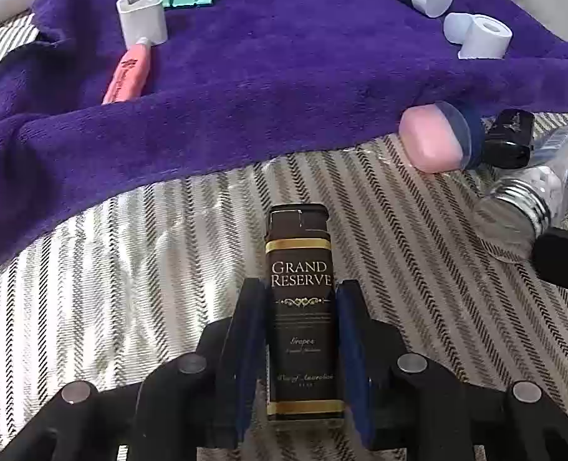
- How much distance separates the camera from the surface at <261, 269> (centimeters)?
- Roughly 13.7 cm.
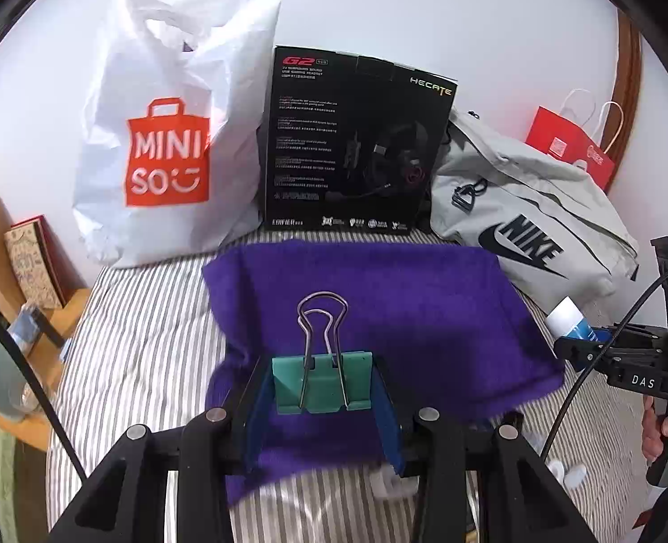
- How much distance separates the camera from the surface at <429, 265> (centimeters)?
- Roughly 32.8 cm.
